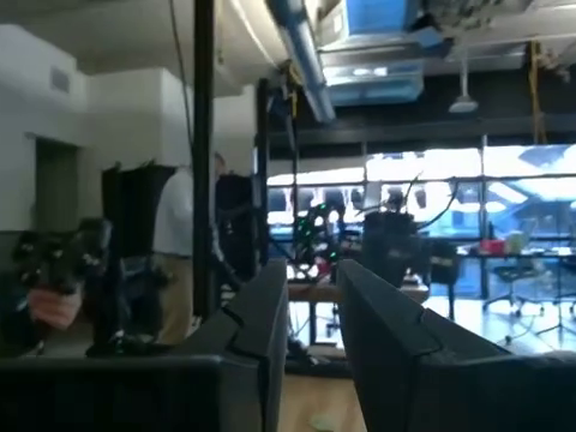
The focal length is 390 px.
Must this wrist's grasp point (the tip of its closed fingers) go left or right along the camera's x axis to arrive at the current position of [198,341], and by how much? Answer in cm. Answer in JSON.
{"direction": "left", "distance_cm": 2.3}

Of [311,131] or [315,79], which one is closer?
[315,79]

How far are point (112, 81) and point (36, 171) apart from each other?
3.932 ft

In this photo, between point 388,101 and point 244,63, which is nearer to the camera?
point 244,63

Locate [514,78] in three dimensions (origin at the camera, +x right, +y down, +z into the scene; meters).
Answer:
(2.466, -1.497, 4.253)

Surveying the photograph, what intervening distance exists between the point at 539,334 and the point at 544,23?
268.7 cm

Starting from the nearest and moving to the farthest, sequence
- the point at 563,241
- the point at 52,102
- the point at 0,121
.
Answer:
the point at 0,121 < the point at 52,102 < the point at 563,241

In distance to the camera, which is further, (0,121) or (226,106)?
(226,106)

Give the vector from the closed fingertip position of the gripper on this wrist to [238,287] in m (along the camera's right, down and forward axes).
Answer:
(-0.114, 0.133, 0.717)

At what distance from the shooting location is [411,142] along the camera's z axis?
4.416 metres

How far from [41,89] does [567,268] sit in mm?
5367

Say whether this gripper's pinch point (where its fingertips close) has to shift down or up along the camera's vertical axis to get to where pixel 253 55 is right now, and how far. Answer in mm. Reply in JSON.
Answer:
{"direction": "up", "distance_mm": 1561}

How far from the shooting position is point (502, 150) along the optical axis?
4.261 metres

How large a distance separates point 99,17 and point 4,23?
85.3cm

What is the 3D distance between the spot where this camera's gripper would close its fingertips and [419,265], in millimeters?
508

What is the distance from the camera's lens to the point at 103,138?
13.039 ft

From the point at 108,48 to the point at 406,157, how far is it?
325.4 centimetres

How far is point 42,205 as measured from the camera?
12.732 ft

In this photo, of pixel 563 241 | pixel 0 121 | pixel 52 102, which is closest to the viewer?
pixel 0 121

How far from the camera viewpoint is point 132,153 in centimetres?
392.0

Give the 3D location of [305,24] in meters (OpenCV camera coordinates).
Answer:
(0.133, -1.460, 2.967)

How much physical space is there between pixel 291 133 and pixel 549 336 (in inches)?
122.57

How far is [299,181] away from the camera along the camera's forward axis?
450.8 centimetres

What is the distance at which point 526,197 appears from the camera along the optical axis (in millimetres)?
4161

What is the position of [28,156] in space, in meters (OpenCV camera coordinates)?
(-2.380, -0.544, 3.517)

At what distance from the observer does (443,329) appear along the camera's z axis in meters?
0.068

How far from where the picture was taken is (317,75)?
360.2 cm
